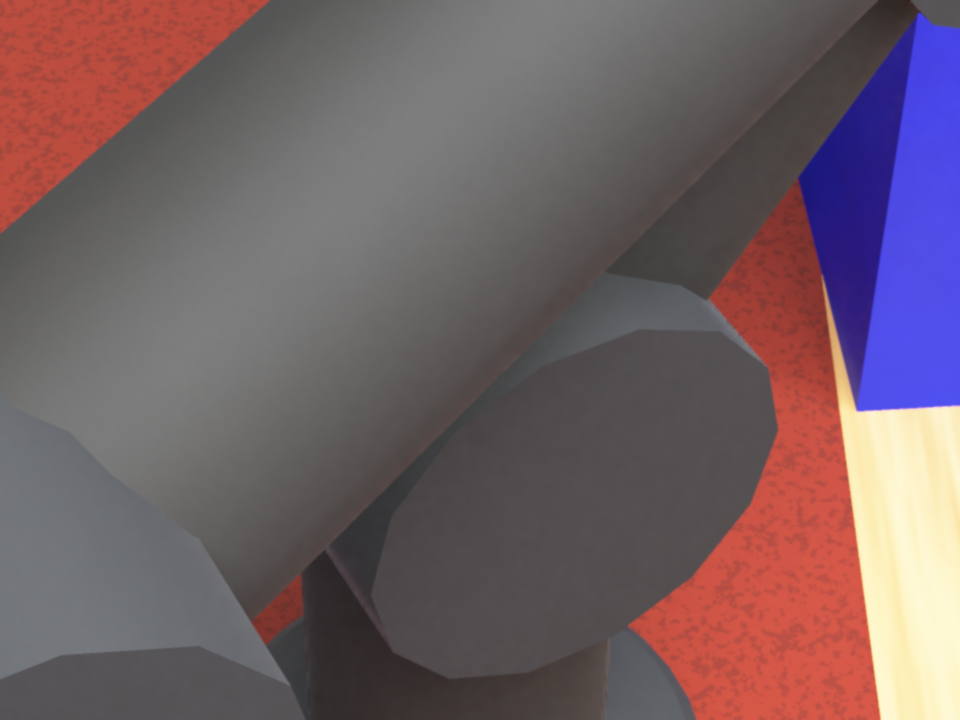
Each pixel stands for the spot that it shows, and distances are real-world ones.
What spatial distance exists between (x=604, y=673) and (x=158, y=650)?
0.293 m

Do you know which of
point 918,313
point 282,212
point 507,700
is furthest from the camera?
point 918,313

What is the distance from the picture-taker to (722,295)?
858 mm

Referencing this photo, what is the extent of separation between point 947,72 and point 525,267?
1.037ft

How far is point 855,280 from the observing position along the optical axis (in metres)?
0.814

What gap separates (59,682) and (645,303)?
0.203m

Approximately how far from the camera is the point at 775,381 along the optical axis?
0.832 m

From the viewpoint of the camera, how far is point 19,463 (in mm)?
391

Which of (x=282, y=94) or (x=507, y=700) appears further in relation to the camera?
(x=507, y=700)

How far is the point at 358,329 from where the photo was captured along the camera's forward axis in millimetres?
423

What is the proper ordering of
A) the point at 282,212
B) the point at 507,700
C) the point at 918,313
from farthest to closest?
1. the point at 918,313
2. the point at 507,700
3. the point at 282,212

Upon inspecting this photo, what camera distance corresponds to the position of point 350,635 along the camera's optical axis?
2.025 ft

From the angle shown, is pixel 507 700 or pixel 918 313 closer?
pixel 507 700

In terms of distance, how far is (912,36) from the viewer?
72.4 centimetres

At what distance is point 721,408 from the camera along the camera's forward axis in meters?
0.560

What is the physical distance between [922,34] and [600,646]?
0.636 feet

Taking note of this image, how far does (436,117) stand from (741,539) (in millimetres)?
375

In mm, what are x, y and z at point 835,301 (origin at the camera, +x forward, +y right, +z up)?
(846, 109, 18)

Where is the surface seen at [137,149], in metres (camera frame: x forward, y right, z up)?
(0.433, -0.054, 0.033)

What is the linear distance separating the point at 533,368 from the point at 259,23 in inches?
4.06

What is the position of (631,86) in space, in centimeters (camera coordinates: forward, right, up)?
(45.0, 2.5, 4.5)

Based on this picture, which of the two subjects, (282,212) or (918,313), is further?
(918,313)

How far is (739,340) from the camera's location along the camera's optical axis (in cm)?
55.7
